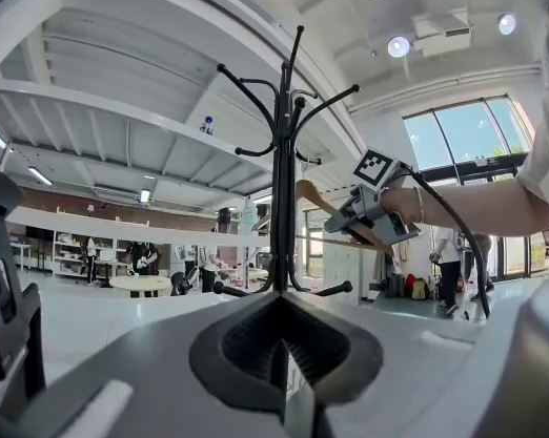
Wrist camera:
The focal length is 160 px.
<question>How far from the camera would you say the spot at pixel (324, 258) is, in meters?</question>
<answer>Looks like 3.724m.</answer>
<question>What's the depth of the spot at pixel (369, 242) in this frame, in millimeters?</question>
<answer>It's roughly 287mm from the lens.</answer>
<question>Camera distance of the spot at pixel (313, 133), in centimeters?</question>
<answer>Estimated at 157.9cm.</answer>
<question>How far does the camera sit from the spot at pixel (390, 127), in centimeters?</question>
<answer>Roughly 309.5cm.</answer>
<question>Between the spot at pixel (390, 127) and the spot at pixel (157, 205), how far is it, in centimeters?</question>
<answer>Best guess: 656.7cm.</answer>
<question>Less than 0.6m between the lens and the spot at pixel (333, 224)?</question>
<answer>Yes.</answer>
